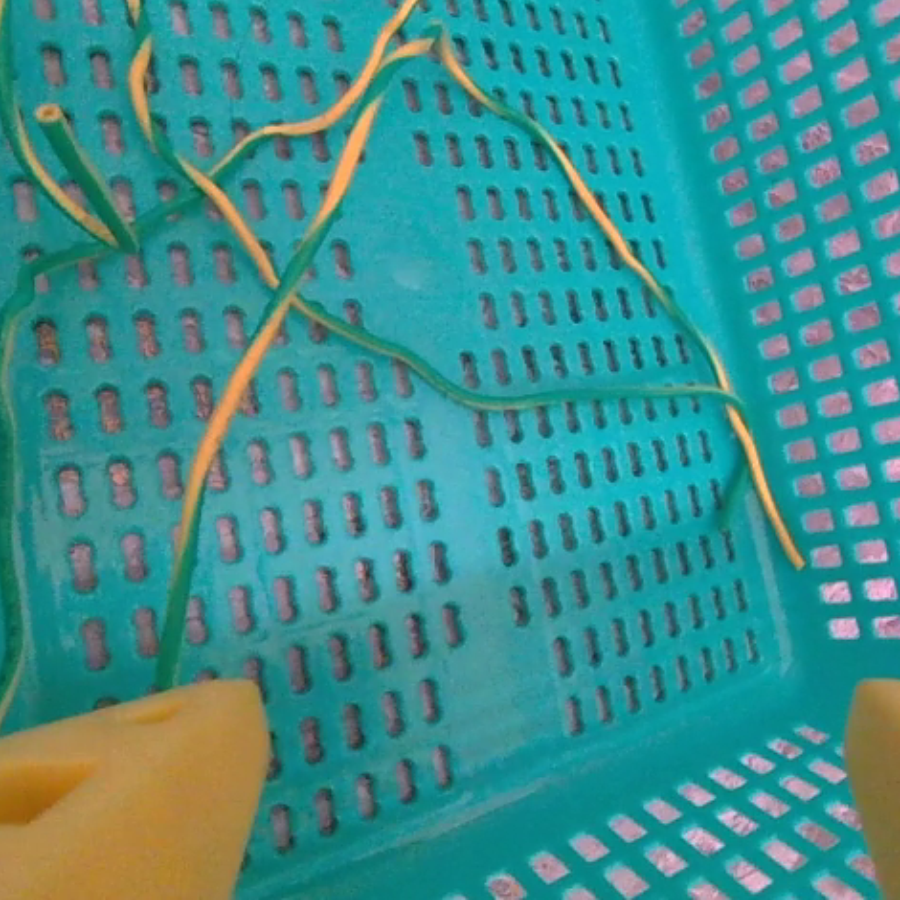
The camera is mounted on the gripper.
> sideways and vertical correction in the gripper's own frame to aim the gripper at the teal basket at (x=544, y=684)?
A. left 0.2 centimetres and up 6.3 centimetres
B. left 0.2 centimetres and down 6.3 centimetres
B.
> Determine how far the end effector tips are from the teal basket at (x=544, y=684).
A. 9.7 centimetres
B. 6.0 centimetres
A.
